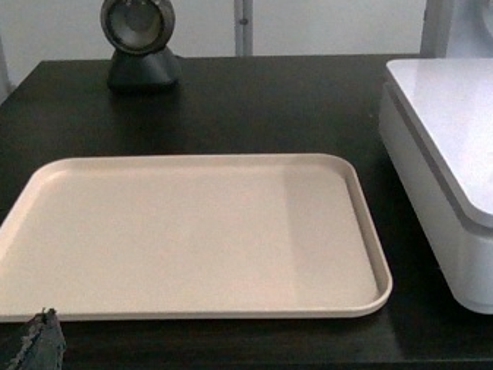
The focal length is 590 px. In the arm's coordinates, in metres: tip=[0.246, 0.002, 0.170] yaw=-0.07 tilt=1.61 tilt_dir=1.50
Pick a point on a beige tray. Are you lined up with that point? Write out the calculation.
Beige tray: pixel (168, 237)
Going straight down, the gripper lands: below the image
Gap right in the image ~ -0.069 m
Gap up in the image ~ 0.327 m
Image right, in the arm's axes = (cos(yaw), sin(yaw)) = (cos(-0.07), sin(-0.07)) = (0.998, -0.070)
Image up, in the arm's axes = (-sin(yaw), cos(yaw)) = (0.070, 0.998)
Move = gap right * image right + gap up * image up = -0.069 * (0.998, -0.070) + 0.327 * (0.070, 0.998) = (-0.046, 0.331) m
Goal = tip + move = (0.246, 0.002) + (-0.046, 0.331) = (0.200, 0.333) m
Distance to move = sqrt((-0.046)**2 + 0.331**2) = 0.334 m
Lined up (within 0.02 m)? 0.334 >= 0.02, so no
